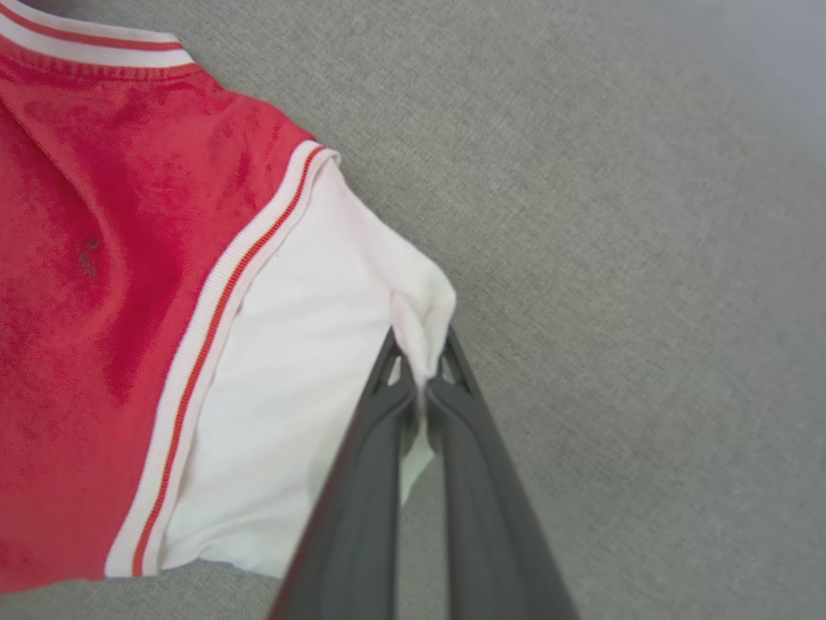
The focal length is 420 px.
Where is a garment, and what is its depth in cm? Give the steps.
Pixel: (143, 281)
Edge pixels: (160, 34), (160, 567)
Apparent size = 567 - 34 = 533 px
Real size ~ 20.7 cm
Distance = focal length * real size / apparent size = 420 * 20.7 / 533 = 16.3 cm
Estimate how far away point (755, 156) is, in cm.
22.2
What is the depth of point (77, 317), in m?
0.15
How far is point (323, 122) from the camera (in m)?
0.18
